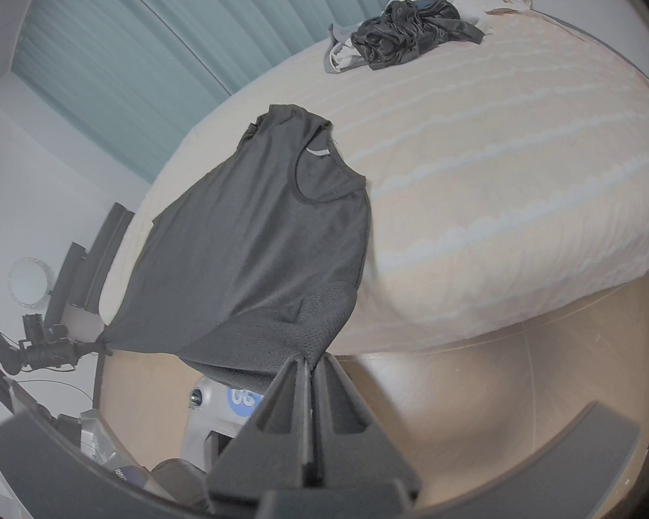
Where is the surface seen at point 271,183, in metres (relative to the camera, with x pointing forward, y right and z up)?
(0.294, -0.079, 0.116)

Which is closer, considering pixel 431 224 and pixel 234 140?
pixel 431 224

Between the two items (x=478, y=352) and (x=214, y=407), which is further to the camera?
(x=478, y=352)

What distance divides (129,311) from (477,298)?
2.075ft

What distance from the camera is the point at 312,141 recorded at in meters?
0.301

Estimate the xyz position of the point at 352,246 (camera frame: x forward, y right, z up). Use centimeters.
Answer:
(18.1, 2.5, 1.1)

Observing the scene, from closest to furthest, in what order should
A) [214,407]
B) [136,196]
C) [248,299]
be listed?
[248,299] → [214,407] → [136,196]

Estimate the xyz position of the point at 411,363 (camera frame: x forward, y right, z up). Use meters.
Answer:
(0.511, 0.241, -0.284)

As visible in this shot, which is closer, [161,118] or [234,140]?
[234,140]

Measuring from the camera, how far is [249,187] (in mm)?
321

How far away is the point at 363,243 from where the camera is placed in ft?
0.588

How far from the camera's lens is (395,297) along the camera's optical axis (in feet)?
0.578

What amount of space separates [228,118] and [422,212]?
89.7 centimetres

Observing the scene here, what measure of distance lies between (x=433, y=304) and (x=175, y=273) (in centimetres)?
39.8

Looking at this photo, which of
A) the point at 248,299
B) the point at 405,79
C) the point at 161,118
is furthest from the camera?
the point at 161,118

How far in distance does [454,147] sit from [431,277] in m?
0.145

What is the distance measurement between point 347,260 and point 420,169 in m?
0.125

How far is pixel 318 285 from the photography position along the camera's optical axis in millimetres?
171

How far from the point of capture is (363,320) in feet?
0.659

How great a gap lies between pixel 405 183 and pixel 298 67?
2.762ft

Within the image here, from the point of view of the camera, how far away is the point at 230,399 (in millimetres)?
354

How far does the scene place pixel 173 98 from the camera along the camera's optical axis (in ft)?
3.826

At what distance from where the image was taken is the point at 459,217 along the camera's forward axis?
15.7 cm
